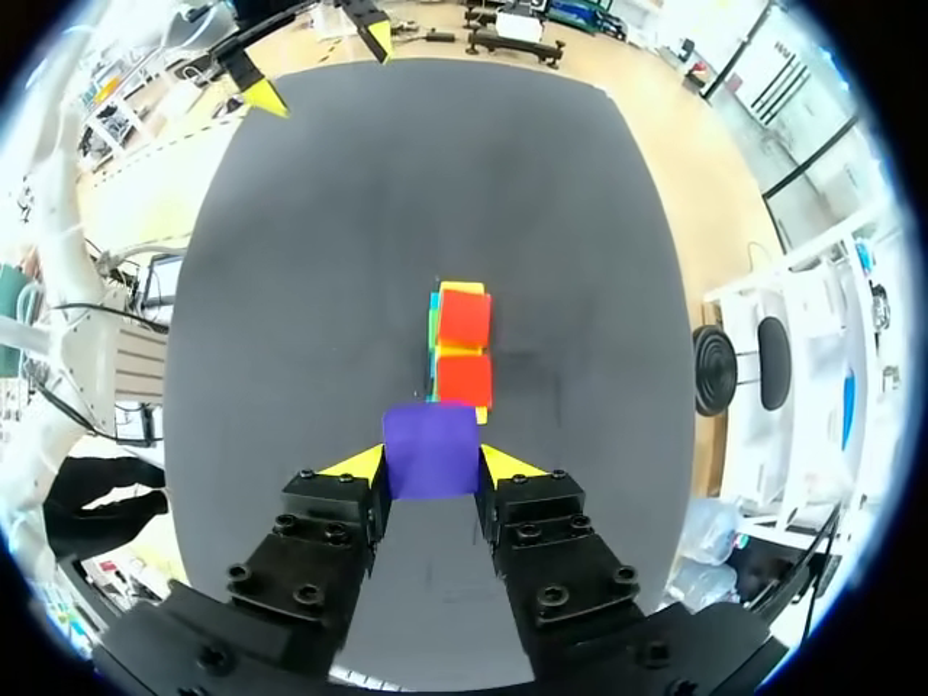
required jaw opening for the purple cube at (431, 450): 3.3 centimeters.
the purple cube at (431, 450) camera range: 10.2 centimeters.
